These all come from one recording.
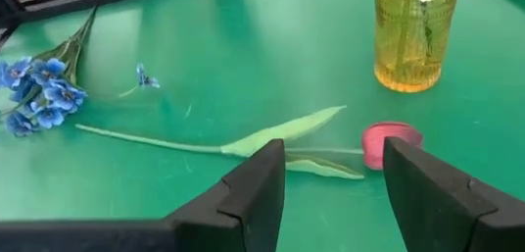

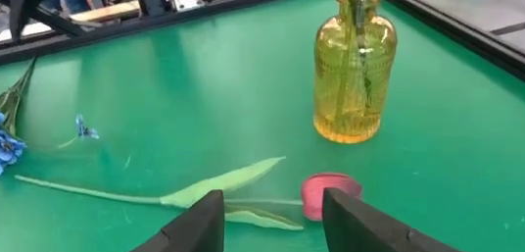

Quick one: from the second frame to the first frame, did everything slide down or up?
up
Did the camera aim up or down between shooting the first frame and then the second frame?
up
